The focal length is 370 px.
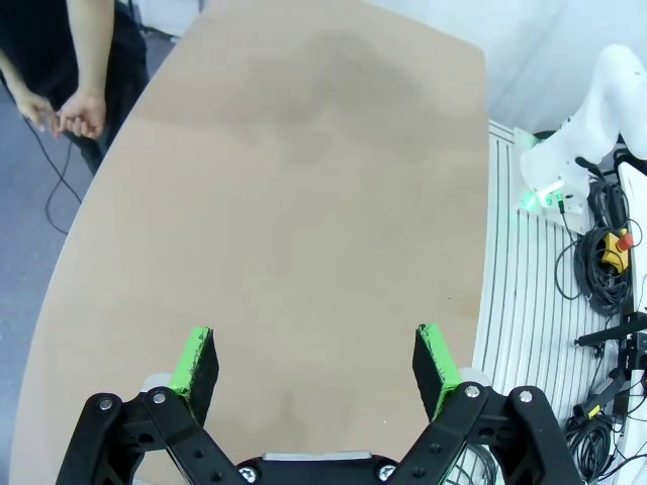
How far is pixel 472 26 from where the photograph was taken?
103.3cm

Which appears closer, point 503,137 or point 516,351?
point 516,351

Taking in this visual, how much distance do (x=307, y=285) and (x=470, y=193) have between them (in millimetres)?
306

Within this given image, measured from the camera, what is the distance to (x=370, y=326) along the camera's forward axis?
46.6 centimetres

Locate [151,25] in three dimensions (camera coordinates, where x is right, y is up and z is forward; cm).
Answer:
(-96.6, 124.3, 163.2)

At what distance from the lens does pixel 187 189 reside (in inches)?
18.98

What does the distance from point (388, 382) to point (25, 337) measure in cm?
148.4

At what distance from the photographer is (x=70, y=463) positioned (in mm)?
66

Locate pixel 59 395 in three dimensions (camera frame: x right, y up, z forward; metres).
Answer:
(-0.348, -0.196, 0.364)

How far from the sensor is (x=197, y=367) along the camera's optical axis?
0.119m

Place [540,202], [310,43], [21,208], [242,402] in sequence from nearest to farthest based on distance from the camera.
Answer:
[242,402], [310,43], [540,202], [21,208]

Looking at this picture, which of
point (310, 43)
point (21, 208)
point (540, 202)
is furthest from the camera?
point (21, 208)

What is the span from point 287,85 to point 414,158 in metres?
0.241

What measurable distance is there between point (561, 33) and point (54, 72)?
1.474 m

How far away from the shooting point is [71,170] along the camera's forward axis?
4.434 ft

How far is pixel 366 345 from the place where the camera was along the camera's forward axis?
1.504ft

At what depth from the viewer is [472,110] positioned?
621 mm

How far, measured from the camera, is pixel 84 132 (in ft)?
1.979

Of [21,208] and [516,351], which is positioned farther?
[21,208]

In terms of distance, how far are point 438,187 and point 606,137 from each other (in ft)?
1.337

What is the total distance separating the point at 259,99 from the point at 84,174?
125.7 centimetres

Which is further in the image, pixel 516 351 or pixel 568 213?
pixel 568 213

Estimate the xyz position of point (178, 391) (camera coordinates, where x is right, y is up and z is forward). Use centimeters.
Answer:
(-4.6, -4.6, 10.5)
